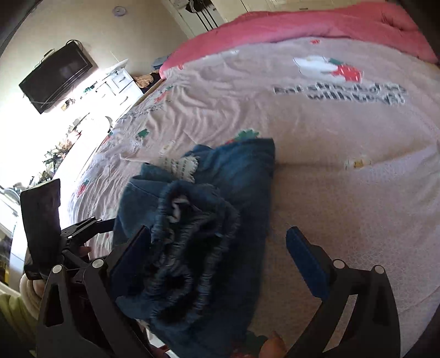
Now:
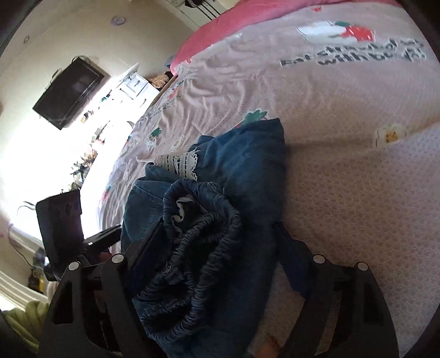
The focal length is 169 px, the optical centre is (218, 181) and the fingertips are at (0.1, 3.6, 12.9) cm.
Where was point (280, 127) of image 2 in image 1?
[273, 146]
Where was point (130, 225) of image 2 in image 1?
[126, 222]
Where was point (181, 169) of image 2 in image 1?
[179, 171]
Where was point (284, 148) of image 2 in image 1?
[274, 164]
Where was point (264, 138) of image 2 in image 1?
[260, 151]
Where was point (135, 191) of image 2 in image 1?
[130, 188]
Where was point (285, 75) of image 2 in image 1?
[277, 102]
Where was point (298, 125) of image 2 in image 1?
[286, 147]
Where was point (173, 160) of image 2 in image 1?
[172, 162]
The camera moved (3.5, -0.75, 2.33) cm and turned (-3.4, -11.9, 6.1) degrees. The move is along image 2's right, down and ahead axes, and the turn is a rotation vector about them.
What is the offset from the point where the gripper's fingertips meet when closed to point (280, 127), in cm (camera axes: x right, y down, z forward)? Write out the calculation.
Match in image 1: (273, 146)
Lens distortion: small
Corrected for the turn = (273, 146) rotated by (3.4, 11.9, -6.1) degrees = (311, 123)
Shift in x = 311 − 280 = 31 px
Pixels from centre = 311 − 218 = 93 px
Depth = (focal length × move right − pixels from centre × move ahead) ÷ shift = (169 × 3.5 − 93 × 2.33) ÷ 31 = (591.5 − 216.69) ÷ 31 = 374.81 ÷ 31 = 12.1 cm
Right of the camera ≈ 4.8 cm
Down from the camera ≈ -4.2 cm
From the fingertips = (right, down, depth) − fingertips = (4.8, -4.2, 12.1) − (0.1, 3.6, 12.9) = (4.7, -7.8, -0.8) cm
Is that point where the fingertips would close? no
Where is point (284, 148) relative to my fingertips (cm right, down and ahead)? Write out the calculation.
Match in image 1: (274, 164)
Lens distortion: small
Corrected for the turn = (274, 164) rotated by (3.4, 11.9, -6.1) degrees = (314, 143)
Shift in x = 314 − 284 = 30 px
Pixels from centre = 314 − 218 = 96 px
Depth = (focal length × move right − pixels from centre × move ahead) ÷ shift = (169 × 3.5 − 96 × 2.33) ÷ 30 = (591.5 − 223.68) ÷ 30 = 367.82 ÷ 30 = 12.3 cm
Right of the camera ≈ 5.1 cm
Down from the camera ≈ -2.5 cm
From the fingertips = (right, down, depth) − fingertips = (5.1, -2.5, 12.3) − (0.1, 3.6, 12.9) = (5.0, -6.1, -0.6) cm
Is that point where the fingertips would close? no
